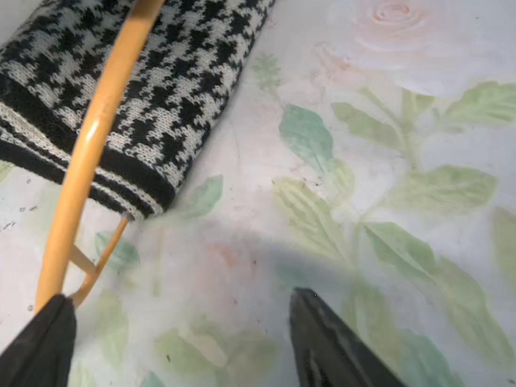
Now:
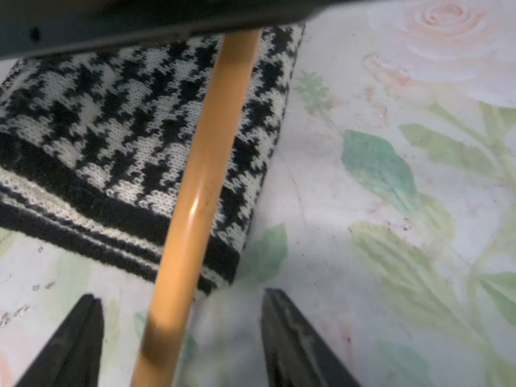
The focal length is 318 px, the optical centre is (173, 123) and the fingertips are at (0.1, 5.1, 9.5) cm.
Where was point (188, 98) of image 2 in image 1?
[153, 65]
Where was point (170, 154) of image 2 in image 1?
[130, 107]
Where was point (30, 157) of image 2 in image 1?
[16, 93]
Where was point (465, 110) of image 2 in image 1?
[389, 94]
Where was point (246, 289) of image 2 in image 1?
[183, 220]
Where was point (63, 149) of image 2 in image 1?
[43, 91]
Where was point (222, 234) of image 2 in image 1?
[159, 168]
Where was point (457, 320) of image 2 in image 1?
[340, 254]
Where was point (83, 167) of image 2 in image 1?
[59, 108]
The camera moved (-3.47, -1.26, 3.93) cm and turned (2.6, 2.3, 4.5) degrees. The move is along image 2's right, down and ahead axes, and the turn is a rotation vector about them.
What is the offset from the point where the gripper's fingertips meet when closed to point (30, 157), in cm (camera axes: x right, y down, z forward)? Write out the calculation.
Match in image 1: (16, 93)
Lens distortion: small, but non-square pixels can throw off triangulation
Depth ≈ 12.9 cm
Right of the camera = (x − centre x) × depth / focal length = (30 − 173) × 12.9 / 318 = -5.8 cm
Down from the camera = (y − centre y) × depth / focal length = (157 − 123) × 12.9 / 318 = 1.4 cm
Offset = (right, down, depth) − fingertips = (-5.8, 1.4, 12.9) − (0.1, 5.1, 9.5) = (-5.9, -3.7, 3.4) cm
Is that point where the fingertips would close? no
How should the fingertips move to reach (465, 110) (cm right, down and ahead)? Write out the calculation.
Match in image 1: (389, 94)
Lens distortion: small
Corrected for the turn = (389, 94) rotated by (-2.6, -2.3, -4.5) degrees = (368, 93)
Shift in x = 368 − 465 = -97 px
Pixels from centre = 368 − 173 = 195 px
Depth = (focal length × move right − pixels from centre × move ahead) / shift = (318 × (-3.47) − 195 × 3.93) / (-97) = (-1103.46 − 766.35) / (-97) = -1869.81 / (-97) = 19.3 cm
Right of the camera = (x − centre x) × depth / focal length = (465 − 173) × 19.3 / 318 = 17.7 cm
Down from the camera = (y − centre y) × depth / focal length = (110 − 123) × 19.3 / 318 = -0.8 cm
Offset = (right, down, depth) − fingertips = (17.7, -0.8, 19.3) − (0.1, 5.1, 9.5) = (17.6, -5.9, 9.8) cm
Is that point where the fingertips would close? no
